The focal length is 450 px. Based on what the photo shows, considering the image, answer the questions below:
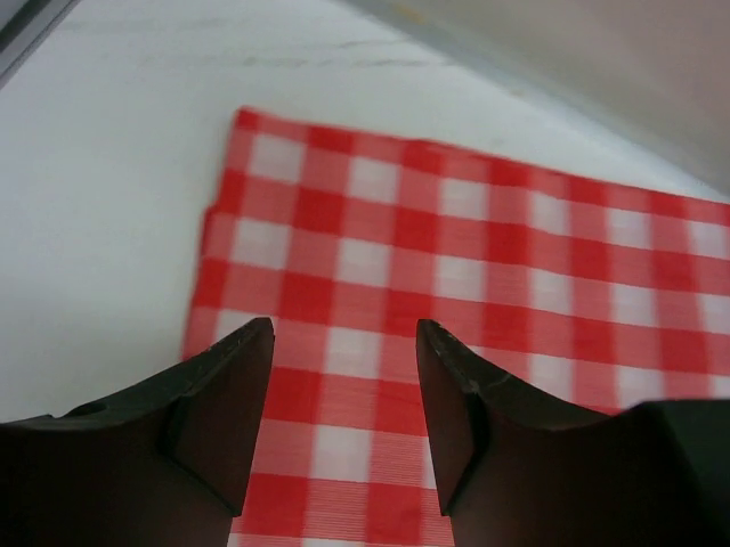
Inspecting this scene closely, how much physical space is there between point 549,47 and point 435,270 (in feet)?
0.664

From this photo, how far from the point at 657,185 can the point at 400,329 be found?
0.230m

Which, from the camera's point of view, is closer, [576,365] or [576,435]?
[576,435]

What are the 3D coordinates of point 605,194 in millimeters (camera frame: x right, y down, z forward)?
(169, -61, 316)

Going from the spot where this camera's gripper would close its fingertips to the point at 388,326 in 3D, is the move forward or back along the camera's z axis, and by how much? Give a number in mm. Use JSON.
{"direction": "forward", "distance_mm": 119}

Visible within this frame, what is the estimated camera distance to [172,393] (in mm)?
83

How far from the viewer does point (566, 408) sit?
0.244 ft

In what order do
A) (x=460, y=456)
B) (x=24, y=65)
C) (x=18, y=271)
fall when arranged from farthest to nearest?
(x=24, y=65), (x=18, y=271), (x=460, y=456)

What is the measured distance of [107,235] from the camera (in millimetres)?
251

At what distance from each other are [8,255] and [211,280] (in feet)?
0.354

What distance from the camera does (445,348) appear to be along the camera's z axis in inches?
4.47

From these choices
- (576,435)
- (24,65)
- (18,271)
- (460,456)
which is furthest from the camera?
(24,65)

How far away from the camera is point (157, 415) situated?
0.071 m

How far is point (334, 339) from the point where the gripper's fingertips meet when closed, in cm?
11.5

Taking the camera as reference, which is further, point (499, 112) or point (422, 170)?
point (499, 112)

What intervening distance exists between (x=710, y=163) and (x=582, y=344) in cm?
19.5

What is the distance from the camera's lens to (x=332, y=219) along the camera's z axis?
0.907 ft

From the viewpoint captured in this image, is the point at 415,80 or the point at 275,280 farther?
the point at 415,80

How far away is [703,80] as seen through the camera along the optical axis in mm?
309

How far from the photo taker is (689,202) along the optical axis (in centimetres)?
32.7

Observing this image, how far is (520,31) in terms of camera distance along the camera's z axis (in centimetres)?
33.5

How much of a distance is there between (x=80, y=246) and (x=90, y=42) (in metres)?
0.131

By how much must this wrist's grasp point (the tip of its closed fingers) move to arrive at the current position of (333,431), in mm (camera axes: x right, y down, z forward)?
(-14, 69, 102)

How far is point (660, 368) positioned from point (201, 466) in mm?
312

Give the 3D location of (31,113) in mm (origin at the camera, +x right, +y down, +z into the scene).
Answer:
(-197, -97, 258)

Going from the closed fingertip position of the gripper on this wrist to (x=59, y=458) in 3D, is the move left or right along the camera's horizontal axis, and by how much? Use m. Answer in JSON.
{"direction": "left", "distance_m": 0.027}

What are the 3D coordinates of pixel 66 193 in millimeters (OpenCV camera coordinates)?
(-172, -50, 252)
